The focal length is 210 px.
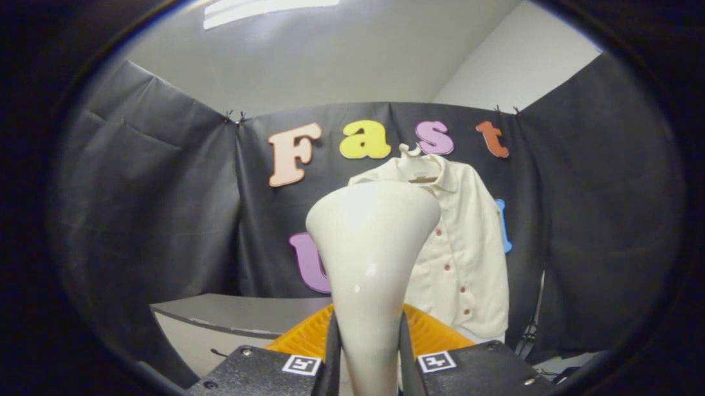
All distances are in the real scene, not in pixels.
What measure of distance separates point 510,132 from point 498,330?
115.8 centimetres

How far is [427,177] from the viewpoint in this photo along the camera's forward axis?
1.582 feet

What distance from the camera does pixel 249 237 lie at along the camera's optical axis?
0.73 m

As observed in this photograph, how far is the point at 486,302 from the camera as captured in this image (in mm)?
351

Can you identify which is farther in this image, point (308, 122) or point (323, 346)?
point (308, 122)

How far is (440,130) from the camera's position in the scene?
92.6 centimetres

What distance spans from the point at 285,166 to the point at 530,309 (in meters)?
1.39

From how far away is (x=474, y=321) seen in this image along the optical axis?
33.8cm

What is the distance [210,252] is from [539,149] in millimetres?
1625

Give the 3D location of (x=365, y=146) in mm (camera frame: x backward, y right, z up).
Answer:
(-880, 53, 256)

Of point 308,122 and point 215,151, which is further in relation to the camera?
point 308,122

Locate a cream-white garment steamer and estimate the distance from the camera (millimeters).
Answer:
(370, 251), 108 millimeters

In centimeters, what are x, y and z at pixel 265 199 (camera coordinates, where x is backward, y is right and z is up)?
(-79.5, -34.6, -0.2)

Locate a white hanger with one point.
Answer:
[413, 157]

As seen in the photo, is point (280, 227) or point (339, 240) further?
point (280, 227)

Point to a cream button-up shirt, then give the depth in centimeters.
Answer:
(466, 251), 39.6 centimeters

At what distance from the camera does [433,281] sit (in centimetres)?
36.7

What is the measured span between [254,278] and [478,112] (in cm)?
145.0

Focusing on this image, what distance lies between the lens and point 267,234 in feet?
2.49

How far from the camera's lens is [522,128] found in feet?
2.98
